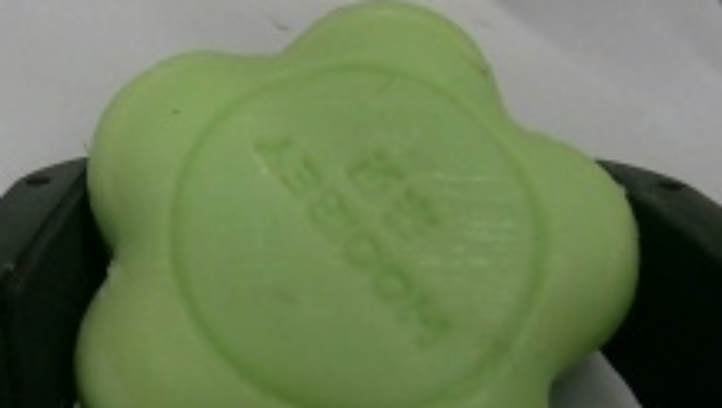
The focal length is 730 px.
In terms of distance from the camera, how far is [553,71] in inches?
5.01

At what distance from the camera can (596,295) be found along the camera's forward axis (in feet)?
0.22

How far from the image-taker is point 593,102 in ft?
0.41

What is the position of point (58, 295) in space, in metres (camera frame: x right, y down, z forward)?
(-0.031, 0.010, 0.073)

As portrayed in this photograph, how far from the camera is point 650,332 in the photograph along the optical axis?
0.09 m

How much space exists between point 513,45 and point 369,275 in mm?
78

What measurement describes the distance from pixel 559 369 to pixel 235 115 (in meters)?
0.04

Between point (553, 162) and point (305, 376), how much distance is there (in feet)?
0.10

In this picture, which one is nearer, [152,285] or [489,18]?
[152,285]

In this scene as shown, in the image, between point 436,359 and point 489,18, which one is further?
point 489,18

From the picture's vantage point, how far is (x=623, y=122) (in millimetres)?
125

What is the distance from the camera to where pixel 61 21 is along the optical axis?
118 mm

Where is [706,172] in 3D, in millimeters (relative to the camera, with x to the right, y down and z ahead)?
(55, -5, 124)

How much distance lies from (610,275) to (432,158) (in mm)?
19

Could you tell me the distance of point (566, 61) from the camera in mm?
128

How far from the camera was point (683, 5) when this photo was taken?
136mm

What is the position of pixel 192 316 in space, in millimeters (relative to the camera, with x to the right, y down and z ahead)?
(-15, 10, 65)

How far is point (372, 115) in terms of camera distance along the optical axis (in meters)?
0.07

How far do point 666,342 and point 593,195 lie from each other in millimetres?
23

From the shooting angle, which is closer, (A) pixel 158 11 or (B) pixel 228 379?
(B) pixel 228 379
